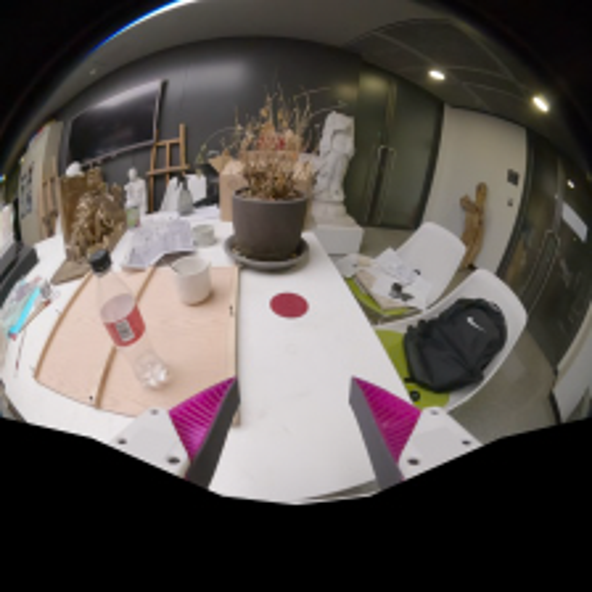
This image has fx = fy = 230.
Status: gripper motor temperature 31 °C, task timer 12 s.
Query: What's the camera's distance to the spot at (339, 128)? (in cm) No need to be exact. Reply in plain English.
Result: From where the picture was taken, the spot at (339, 128) is about 177cm away.
Query: In this photo, does the tan board near (196, 344) lie less than 30cm from the point the shot was taken from? True or false?
Result: False
Query: How far apart are the spot at (358, 249) and the tan board near (196, 344) in real space, point to point? (in cm) No need to be exact. Reply in plain English.
Result: The direct distance between the spot at (358, 249) and the tan board near (196, 344) works out to 224cm.
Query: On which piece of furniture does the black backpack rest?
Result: On a white chair
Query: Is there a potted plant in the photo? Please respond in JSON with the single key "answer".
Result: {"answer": "yes"}
Query: Depth estimate for the spot at (479, 273), please. (in cm) No need to be exact. Reply in plain English.
Result: The spot at (479, 273) appears at a camera distance of 77cm.
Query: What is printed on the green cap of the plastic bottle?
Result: The bottle's cap is black, not green.
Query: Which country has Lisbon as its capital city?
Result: Portugal
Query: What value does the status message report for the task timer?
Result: 12 s
